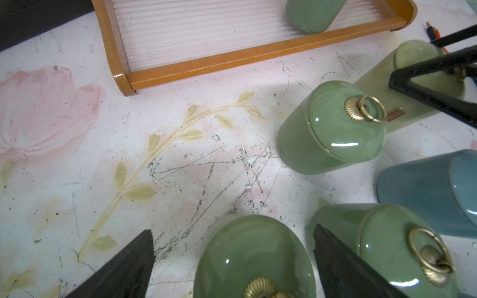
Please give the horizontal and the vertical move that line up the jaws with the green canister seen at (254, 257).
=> right by 0.011 m and down by 0.010 m
